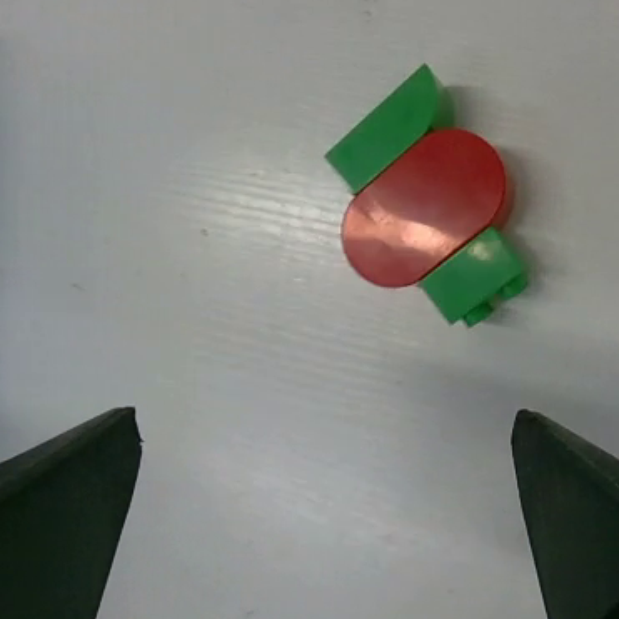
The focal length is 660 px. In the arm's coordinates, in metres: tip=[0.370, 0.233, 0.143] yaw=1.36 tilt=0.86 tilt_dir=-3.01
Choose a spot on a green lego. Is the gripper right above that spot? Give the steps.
Green lego: at (417, 109)
Spot straight below the gripper: (448, 370)
Error right in the picture ≈ -0.003 m
Error up in the picture ≈ 0.094 m
Picture right, in the arm's axes = (cos(yaw), sin(yaw)) = (cos(1.36), sin(1.36)) = (0.209, 0.978)
Picture up, in the arm's axes = (-sin(yaw), cos(yaw)) = (-0.978, 0.209)
Move = error right × picture right + error up × picture up = -0.003 × (0.209, 0.978) + 0.094 × (-0.978, 0.209) = (-0.093, 0.017) m
Goal = tip + move = (0.370, 0.233) + (-0.093, 0.017) = (0.277, 0.250) m
Distance to move = √((-0.093)² + 0.017²) = 0.095 m
Lined up (within 0.02 m)? 0.095 ≥ 0.02, so no
